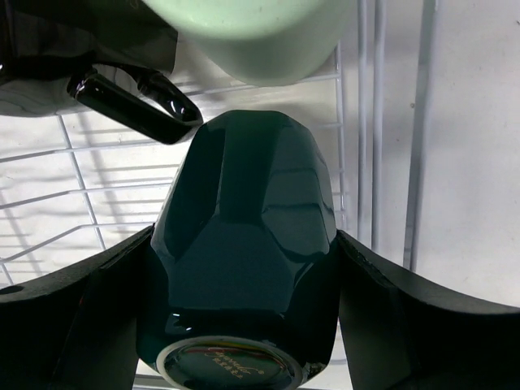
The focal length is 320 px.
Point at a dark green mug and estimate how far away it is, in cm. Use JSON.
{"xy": [239, 313], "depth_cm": 9.4}
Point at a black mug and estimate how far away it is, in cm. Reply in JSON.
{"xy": [63, 48], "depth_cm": 10.9}
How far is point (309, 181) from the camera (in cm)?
13.7
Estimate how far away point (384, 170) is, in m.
0.218
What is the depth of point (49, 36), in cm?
10.3
